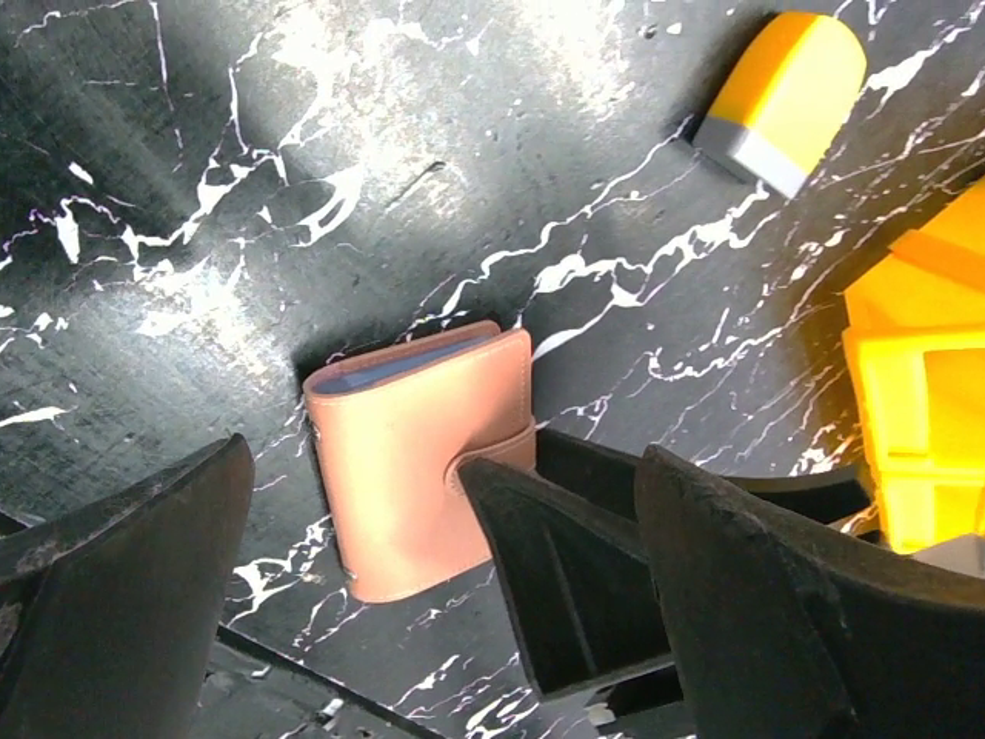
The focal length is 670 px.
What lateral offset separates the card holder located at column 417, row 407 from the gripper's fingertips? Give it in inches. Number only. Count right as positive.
-0.3

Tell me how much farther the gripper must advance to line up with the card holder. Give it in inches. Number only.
1.9

